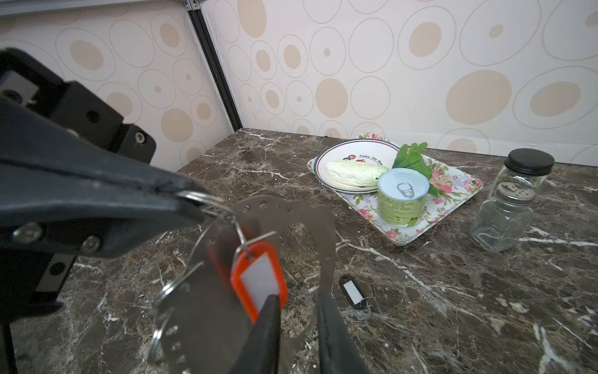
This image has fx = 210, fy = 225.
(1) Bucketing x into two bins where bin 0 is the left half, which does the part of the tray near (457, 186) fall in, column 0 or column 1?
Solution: column 1
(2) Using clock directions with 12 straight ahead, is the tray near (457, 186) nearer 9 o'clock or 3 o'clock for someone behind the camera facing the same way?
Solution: 3 o'clock
